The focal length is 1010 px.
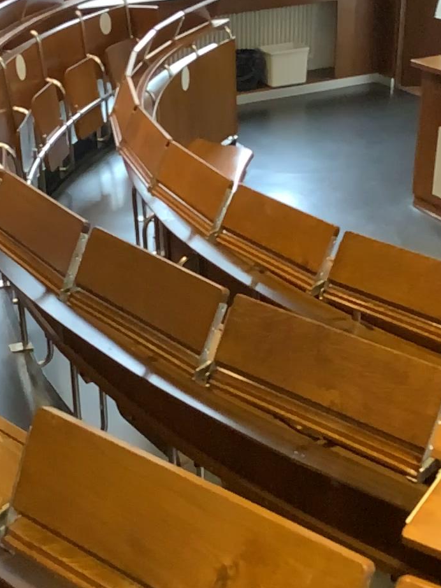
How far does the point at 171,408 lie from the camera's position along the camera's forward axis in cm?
285

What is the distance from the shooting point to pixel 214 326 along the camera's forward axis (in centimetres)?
231

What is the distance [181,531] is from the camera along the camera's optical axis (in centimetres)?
129

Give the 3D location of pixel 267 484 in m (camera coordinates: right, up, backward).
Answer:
(0.12, -0.49, -2.59)

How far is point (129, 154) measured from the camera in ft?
13.9

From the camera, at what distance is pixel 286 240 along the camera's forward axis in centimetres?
328

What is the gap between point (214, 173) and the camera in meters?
3.65

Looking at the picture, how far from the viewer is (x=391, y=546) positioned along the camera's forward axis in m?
2.12

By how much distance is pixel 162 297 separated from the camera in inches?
96.5

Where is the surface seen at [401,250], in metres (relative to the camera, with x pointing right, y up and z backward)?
(0.52, 0.13, -2.96)

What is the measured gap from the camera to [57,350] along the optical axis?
3.44 m
